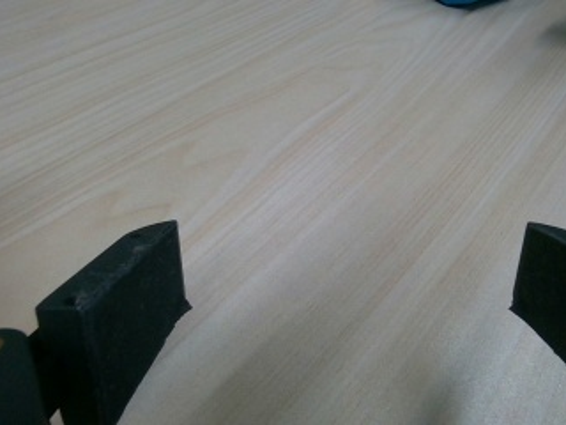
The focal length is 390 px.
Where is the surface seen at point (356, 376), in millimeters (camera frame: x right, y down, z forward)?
(22, 50, 115)

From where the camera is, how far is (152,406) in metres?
0.114

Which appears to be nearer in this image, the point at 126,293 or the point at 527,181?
the point at 126,293

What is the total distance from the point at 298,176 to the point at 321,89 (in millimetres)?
65

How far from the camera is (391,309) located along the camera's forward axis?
0.418ft

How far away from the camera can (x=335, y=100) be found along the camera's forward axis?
0.199 m

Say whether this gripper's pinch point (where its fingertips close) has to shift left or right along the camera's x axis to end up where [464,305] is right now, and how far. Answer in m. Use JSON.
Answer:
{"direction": "right", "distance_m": 0.043}

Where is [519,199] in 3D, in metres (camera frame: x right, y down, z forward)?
(0.100, -0.006, 0.154)

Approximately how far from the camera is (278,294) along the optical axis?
0.437 feet

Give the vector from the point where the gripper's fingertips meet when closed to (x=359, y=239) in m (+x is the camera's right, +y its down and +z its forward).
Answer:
(0.010, 0.003, 0.033)

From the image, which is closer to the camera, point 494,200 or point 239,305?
point 239,305

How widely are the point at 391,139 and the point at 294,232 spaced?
0.071 metres

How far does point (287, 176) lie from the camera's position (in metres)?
0.167

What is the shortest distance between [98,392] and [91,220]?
0.346ft

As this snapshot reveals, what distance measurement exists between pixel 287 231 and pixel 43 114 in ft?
0.465

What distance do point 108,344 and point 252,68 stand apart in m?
0.185

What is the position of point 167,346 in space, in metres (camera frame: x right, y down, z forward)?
(-0.036, 0.042, 0.124)

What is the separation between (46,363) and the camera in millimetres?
62

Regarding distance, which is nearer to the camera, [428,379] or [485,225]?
[428,379]

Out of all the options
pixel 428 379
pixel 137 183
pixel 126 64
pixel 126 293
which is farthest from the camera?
pixel 126 64

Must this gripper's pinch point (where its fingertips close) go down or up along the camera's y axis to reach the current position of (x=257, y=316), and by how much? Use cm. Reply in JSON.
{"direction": "down", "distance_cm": 2.7}

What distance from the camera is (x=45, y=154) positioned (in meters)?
0.181

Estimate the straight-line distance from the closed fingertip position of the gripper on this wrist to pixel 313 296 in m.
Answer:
0.030

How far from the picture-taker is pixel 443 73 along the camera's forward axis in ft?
0.694

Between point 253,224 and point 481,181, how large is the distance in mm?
100

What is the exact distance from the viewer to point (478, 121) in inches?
7.31

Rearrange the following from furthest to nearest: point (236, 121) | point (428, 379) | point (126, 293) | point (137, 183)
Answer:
point (236, 121) → point (137, 183) → point (428, 379) → point (126, 293)
